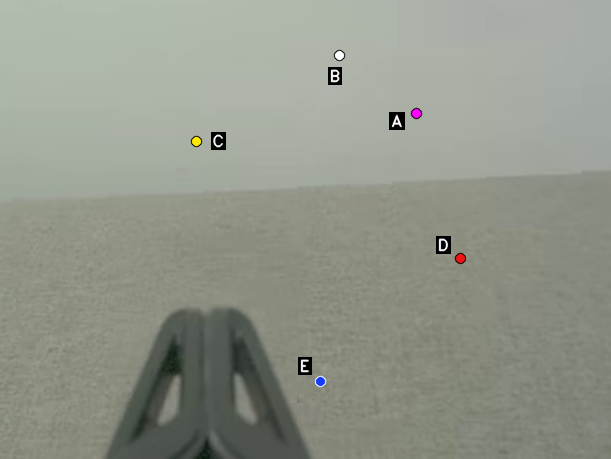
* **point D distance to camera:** 16.4 inches
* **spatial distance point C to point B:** 5.8 inches
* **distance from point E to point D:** 5.3 inches
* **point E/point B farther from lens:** Point B
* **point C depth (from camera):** 26.6 inches
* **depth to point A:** 26.3 inches
